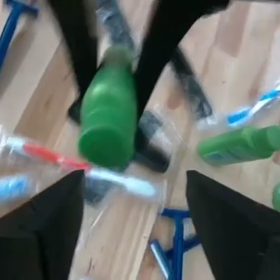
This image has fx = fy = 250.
camera distance: the spot at pixel (266,83) less than the bottle near (108,109)? (Y/N)

N

How far into the scene is the spot at pixel (43,47), counting from the camera? No need to be exact.

The depth is 276 millimetres.

Is it the spot at pixel (226,121) or the spot at pixel (191,254) that's farther from the camera?

Probably the spot at pixel (226,121).

Depth reading at the spot at pixel (259,88)? No need to be exact.

I'd say 372 millimetres.

the depth at the spot at pixel (136,150)? No need to be exact.

It's roughly 281 millimetres from the lens.

What depth would a depth sensor at the camera report for the spot at pixel (19,80)? No need to be exact.

It's roughly 259 millimetres from the lens.

What is the Euclidean distance between the spot at pixel (191,254) and the spot at pixel (226,121)? No need to be exact.

approx 168 millimetres

Give an estimate of the distance between the bottle near (108,109) and the spot at pixel (19,80). No need to be exact.

That's roughly 200 millimetres.

